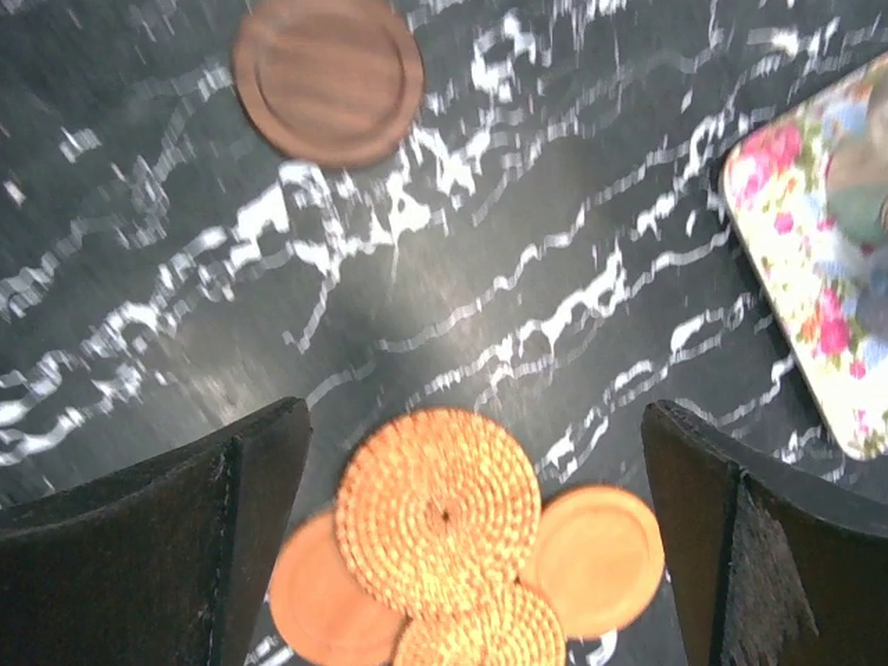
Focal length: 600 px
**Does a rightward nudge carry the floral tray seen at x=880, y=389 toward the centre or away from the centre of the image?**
Away from the centre

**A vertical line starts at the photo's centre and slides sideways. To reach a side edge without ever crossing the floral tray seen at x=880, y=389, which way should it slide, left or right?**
Left

